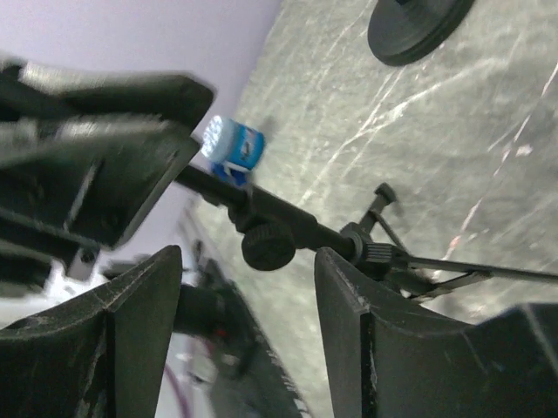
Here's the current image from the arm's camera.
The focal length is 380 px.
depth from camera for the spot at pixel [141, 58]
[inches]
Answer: 23.9
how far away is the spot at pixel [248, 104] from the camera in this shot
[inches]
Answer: 25.0
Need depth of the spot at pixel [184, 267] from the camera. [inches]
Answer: 25.5
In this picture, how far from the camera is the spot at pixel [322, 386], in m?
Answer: 0.320
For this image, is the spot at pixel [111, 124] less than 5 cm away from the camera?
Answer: nope
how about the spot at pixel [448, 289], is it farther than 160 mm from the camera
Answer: yep
